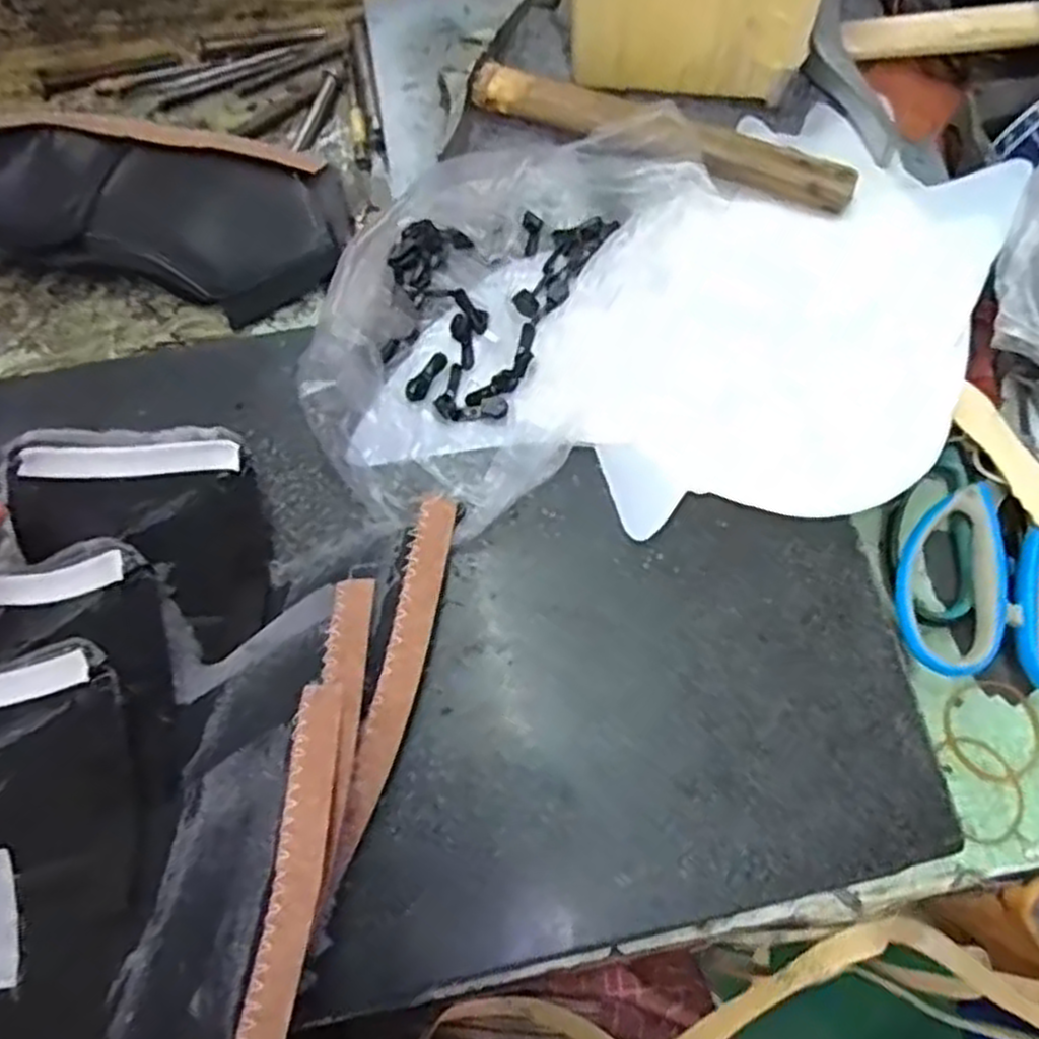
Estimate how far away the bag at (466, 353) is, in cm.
37.0
